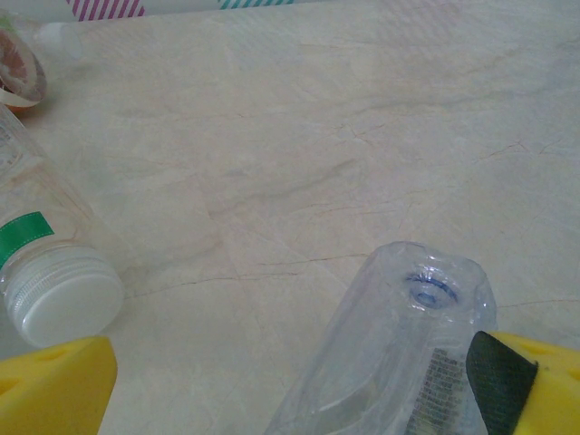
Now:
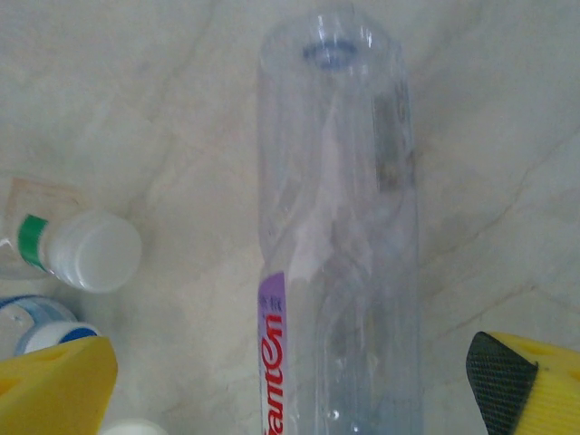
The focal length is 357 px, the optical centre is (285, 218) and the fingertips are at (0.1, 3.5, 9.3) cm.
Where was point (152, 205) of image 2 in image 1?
[151, 287]
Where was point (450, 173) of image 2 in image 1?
out of view
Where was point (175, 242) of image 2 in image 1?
[145, 341]
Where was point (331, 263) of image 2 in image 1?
out of view
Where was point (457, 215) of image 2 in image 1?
out of view
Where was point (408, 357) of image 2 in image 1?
out of view
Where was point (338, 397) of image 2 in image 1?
out of view
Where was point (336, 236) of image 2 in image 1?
out of view
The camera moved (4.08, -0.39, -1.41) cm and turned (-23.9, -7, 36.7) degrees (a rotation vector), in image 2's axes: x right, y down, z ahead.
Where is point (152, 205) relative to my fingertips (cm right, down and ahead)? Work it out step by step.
In image 1: (151, 287)
Lens distortion: small
Without the rotation = (151, 287) rotated by (23.9, 7, -36.7) degrees = (218, 196)
Parallax in x = 218 - 152 = 66 px
Pixels from centre = 218 - 285 = -67 px
Depth = (focal length · move right - pixels from centre · move ahead) / parallax = (357 · 4.08 - (-67) · (-1.41)) / 66 = (1456.56 - 94.47) / 66 = 1362.09 / 66 = 20.6 cm
Right of the camera = (x - centre x) · depth / focal length = (152 - 285) · 20.6 / 357 = -7.7 cm
Down from the camera = (y - centre y) · depth / focal length = (205 - 218) · 20.6 / 357 = -0.8 cm
From the fingertips = (right, down, depth) - fingertips = (-7.7, -0.8, 20.6) - (0.1, 3.5, 9.3) = (-7.8, -4.3, 11.3) cm
Between the fingers? no
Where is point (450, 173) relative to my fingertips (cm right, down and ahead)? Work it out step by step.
In image 1: out of view, so can't triangulate
Depth by eye ≈ 13.9 cm
Right of the camera = (x - centre x) · depth / focal length = (450 - 285) · 13.9 / 357 = 6.4 cm
Down from the camera = (y - centre y) · depth / focal length = (173 - 218) · 13.9 / 357 = -1.8 cm
From the fingertips = (right, down, depth) - fingertips = (6.4, -1.8, 13.9) - (0.1, 3.5, 9.3) = (6.3, -5.3, 4.6) cm
Between the fingers? no
